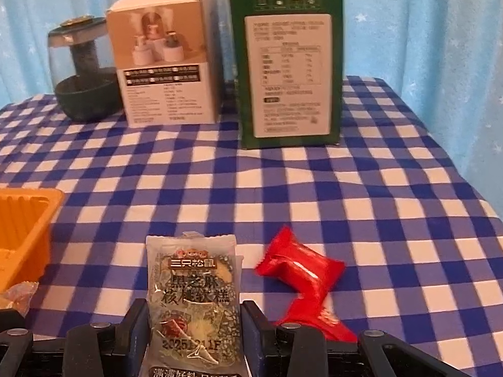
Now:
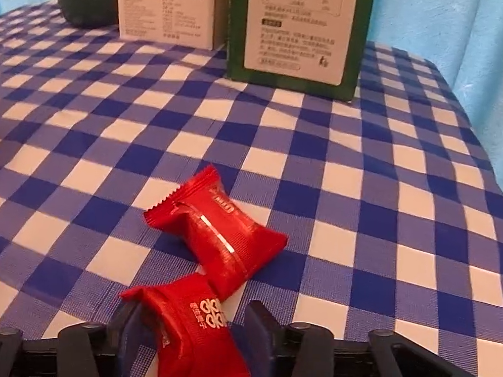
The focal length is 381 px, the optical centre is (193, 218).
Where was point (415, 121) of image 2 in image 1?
[387, 143]
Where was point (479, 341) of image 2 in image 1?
[476, 284]
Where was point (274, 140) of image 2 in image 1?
[302, 193]
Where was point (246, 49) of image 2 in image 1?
[255, 123]
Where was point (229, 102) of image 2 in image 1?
[258, 171]
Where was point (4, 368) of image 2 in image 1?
on the gripper
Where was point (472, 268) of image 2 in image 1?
[457, 240]
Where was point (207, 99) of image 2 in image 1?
[239, 172]
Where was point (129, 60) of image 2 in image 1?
[155, 148]
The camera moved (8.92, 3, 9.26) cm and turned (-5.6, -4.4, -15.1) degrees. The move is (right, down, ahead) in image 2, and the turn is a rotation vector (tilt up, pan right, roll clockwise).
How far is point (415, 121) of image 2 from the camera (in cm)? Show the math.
Same point in image 1: (387, 143)
Lens distortion: too large to triangulate
Depth by eye ≈ 31.4 cm
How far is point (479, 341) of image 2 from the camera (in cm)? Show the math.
Same point in image 1: (476, 284)
Lens distortion: too large to triangulate
Depth by eye ≈ 16.0 cm
